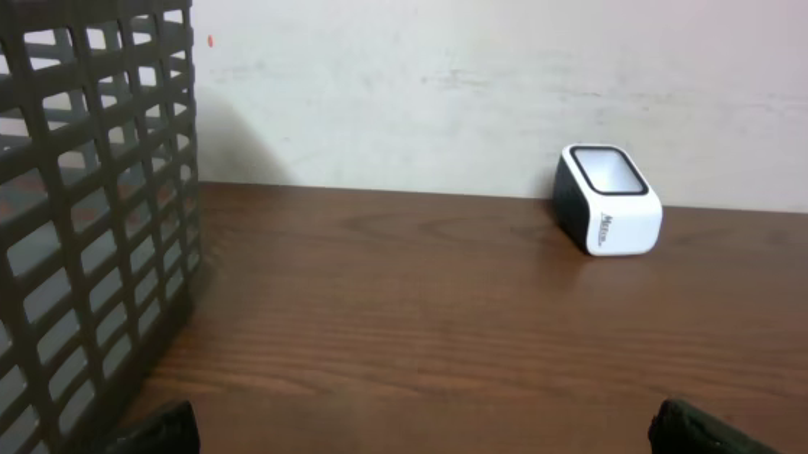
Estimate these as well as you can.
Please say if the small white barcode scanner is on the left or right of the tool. right
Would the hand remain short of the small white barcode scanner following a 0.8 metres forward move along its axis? Nope.
